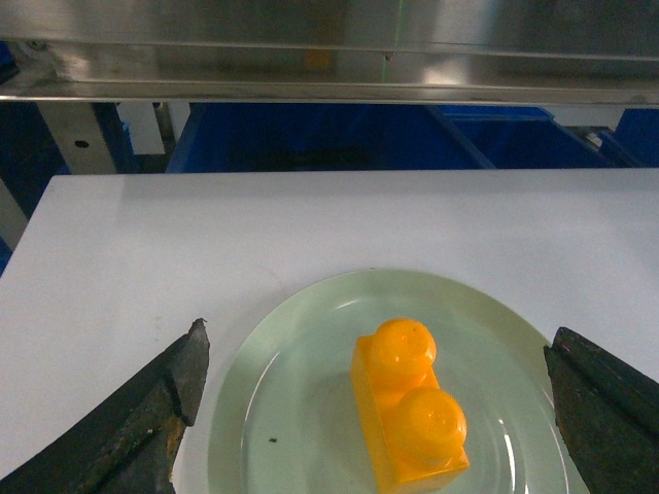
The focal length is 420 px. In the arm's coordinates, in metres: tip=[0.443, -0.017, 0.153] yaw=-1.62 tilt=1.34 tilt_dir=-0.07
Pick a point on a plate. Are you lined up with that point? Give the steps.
Plate: pixel (299, 391)
Going straight down, the gripper lands: below the image
Error right in the image: about -0.024 m
Error up in the image: about 0.049 m
Image right, in the arm's axes = (cos(yaw), sin(yaw)) = (cos(-1.62), sin(-1.62)) = (-0.049, -0.999)
Image up, in the arm's axes = (-sin(yaw), cos(yaw)) = (0.999, -0.049)
Move = error right * image right + error up * image up = -0.024 * (-0.049, -0.999) + 0.049 * (0.999, -0.049) = (0.050, 0.022) m
Goal = tip + move = (0.443, -0.017) + (0.050, 0.022) = (0.493, 0.005) m
Length of the move = sqrt(0.050^2 + 0.022^2) = 0.055 m
Lined up (within 0.02 m)? 0.055 >= 0.02, so no
